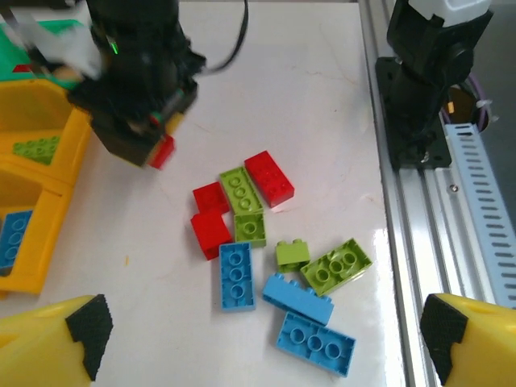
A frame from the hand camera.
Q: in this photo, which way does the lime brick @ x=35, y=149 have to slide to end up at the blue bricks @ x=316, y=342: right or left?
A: right
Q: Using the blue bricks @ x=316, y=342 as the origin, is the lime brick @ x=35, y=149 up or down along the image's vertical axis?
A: up
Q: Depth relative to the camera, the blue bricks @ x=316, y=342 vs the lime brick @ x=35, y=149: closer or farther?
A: closer
